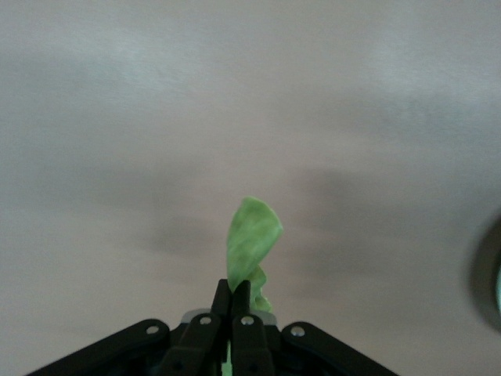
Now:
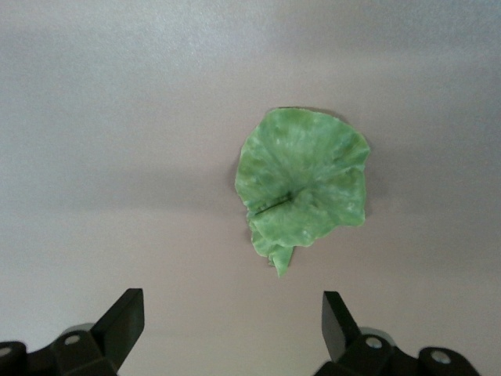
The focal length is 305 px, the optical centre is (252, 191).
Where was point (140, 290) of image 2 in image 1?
on the gripper
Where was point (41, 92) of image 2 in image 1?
out of view
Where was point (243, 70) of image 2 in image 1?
[102, 113]
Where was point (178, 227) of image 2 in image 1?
[40, 230]
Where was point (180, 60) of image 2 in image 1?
[55, 97]
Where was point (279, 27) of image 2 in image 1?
[129, 89]
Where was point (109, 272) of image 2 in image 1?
out of view
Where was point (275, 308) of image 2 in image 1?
[121, 318]
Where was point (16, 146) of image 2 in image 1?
out of view
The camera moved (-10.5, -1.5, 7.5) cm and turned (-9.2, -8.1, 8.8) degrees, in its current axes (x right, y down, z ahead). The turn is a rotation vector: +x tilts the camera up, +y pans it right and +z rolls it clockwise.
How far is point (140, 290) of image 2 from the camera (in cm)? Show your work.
In image 1: it moves with the camera, so can't triangulate
Depth ≈ 14.9 cm
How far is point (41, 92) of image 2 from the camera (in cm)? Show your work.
In image 1: out of view, so can't triangulate
Depth ≈ 23.0 cm
